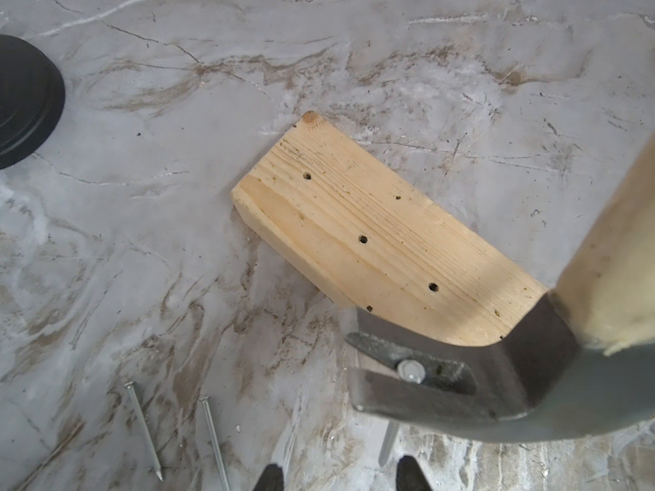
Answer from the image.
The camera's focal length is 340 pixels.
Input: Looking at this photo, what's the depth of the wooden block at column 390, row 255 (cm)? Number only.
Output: 19.7
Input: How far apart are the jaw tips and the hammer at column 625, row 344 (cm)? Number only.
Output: 7.9
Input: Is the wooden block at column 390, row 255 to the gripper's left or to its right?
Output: right
